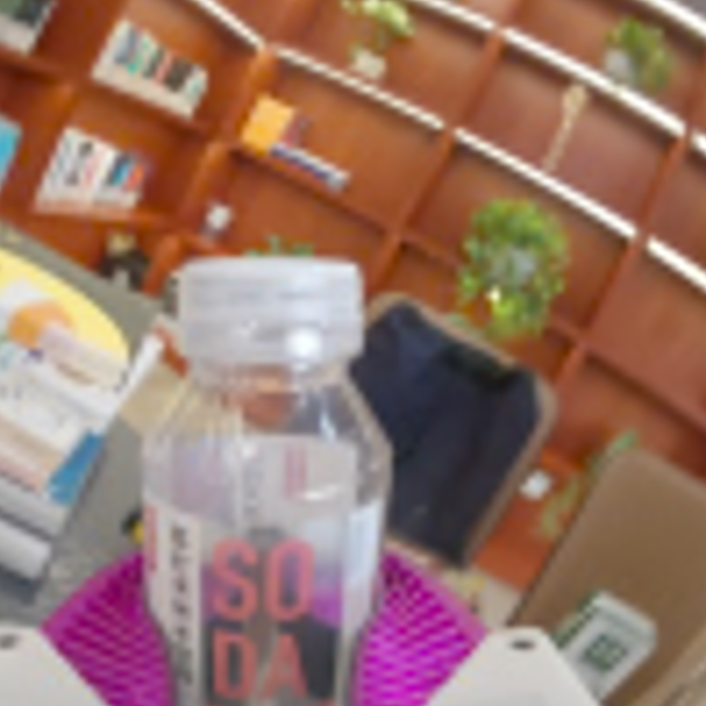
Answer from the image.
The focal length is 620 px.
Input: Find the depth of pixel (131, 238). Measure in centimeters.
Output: 245.7 centimeters
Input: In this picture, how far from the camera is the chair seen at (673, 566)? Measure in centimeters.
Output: 86.1 centimeters
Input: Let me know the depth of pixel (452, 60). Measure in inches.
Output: 86.9 inches
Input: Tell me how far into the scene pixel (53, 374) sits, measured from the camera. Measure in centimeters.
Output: 33.0 centimeters
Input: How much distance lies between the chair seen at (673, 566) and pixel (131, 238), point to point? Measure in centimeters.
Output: 230.4 centimeters
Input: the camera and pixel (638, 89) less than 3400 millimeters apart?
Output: yep
